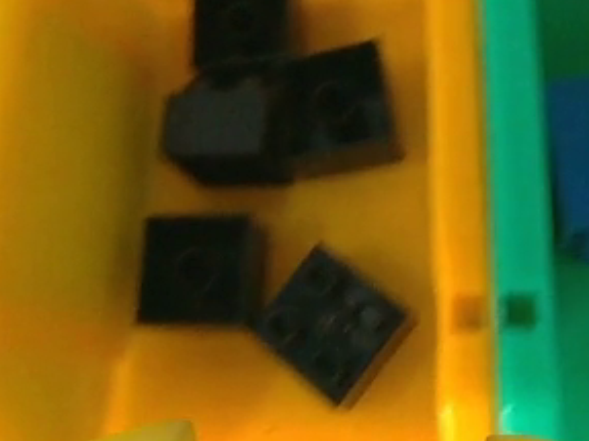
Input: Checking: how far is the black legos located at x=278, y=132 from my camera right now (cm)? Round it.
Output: 22
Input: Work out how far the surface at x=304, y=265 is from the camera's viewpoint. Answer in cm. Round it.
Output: 22
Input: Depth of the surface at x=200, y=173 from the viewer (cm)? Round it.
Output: 24
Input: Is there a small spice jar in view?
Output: no
